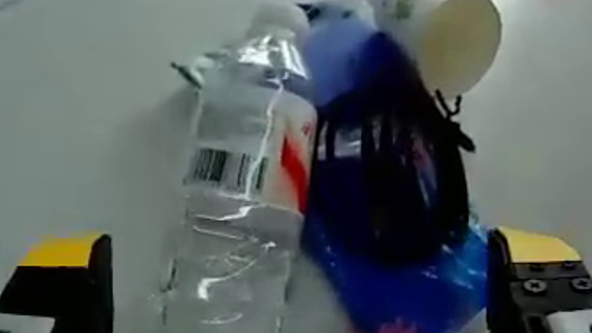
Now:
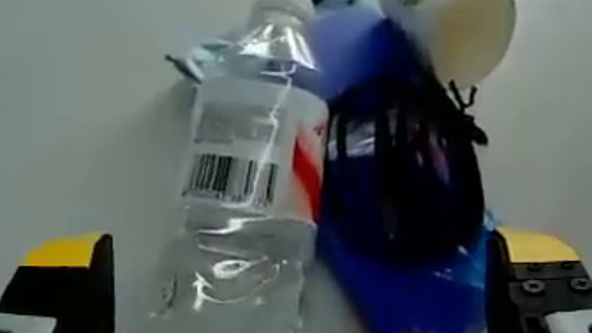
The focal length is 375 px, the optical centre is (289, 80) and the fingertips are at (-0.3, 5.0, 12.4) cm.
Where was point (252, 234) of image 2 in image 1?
[244, 220]
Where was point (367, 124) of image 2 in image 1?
[355, 128]
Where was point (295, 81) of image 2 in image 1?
[287, 87]
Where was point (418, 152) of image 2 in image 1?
[402, 155]
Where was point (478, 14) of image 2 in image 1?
[463, 28]
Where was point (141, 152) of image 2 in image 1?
[143, 153]
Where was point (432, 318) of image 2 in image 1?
[416, 312]
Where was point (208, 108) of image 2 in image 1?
[208, 109]
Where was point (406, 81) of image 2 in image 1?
[397, 90]
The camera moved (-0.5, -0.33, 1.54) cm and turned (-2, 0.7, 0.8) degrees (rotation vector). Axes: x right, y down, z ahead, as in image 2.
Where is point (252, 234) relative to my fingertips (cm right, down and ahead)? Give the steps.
Match in image 1: (244, 220)
Lens distortion: small
Without the rotation = (244, 220) rotated by (2, -0.7, -0.8) degrees = (242, 206)
Parallax in y = 206 - 234 = -28 px
Pixels from centre = 206 - 80 = 126 px
Depth = (focal length * move down - pixels from centre * move ahead) / parallax = (375 * (-0.33) - 126 * 1.54) / (-28) = (-123.75 - 194.04) / (-28) = -317.79 / (-28) = 11.3 cm
Right of the camera ≈ -1.2 cm
Down from the camera ≈ 5.0 cm
Offset = (right, down, depth) - fingertips = (-1.2, 5.0, 11.3) - (-0.3, 5.0, 12.4) = (-0.9, 0.0, -1.1) cm
If I closed now, would that point be between the fingertips? yes
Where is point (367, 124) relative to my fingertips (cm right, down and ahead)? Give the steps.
Match in image 1: (355, 128)
Lens distortion: small
Without the rotation = (355, 128) rotated by (2, -0.7, -0.8) degrees = (351, 114)
Parallax in x = 351 - 367 = -16 px
Pixels from centre = 351 - 289 = 62 px
Depth = (focal length * move right - pixels from centre * move ahead) / parallax = (375 * (-0.5) - 62 * 1.54) / (-16) = (-187.5 - 95.48) / (-16) = -282.98 / (-16) = 17.7 cm
Right of the camera = (x - centre x) * depth / focal length = (367 - 289) * 17.7 / 375 = 3.7 cm
Down from the camera = (y - centre y) * depth / focal length = (124 - 80) * 17.7 / 375 = 2.1 cm
Offset = (right, down, depth) - fingertips = (3.7, 2.1, 17.7) - (-0.3, 5.0, 12.4) = (4.0, -2.9, 5.3) cm
If I closed now, would that point be between the fingertips? no
